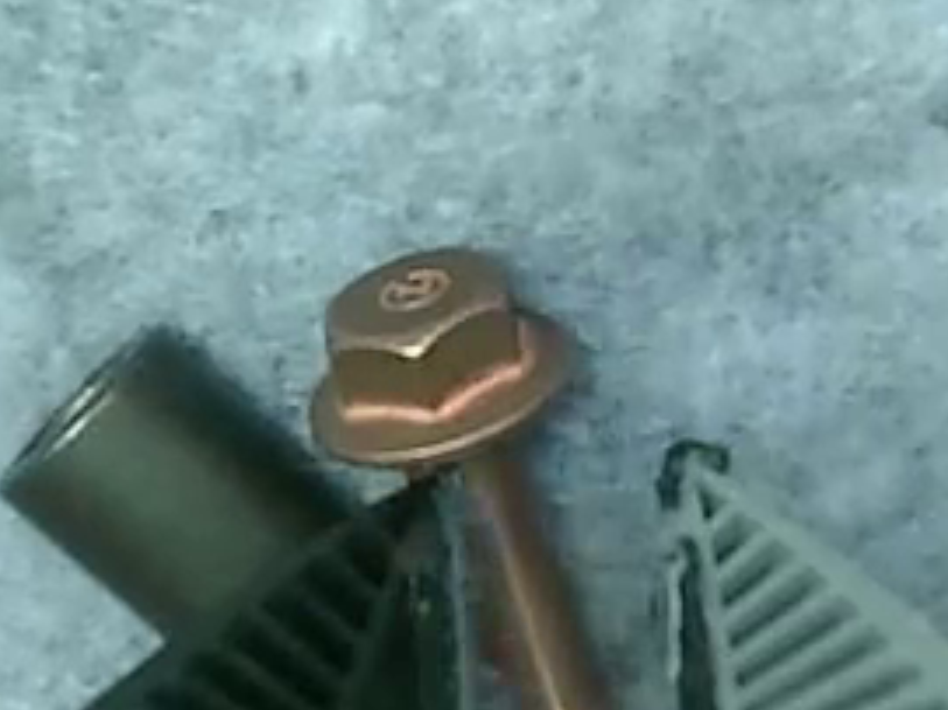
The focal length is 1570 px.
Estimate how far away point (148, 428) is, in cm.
12.0
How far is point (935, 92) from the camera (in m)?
0.119
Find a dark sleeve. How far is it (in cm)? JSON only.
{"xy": [155, 470], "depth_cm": 12.0}
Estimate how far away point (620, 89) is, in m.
0.119
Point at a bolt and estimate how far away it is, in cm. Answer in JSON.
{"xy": [515, 613], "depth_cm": 12.5}
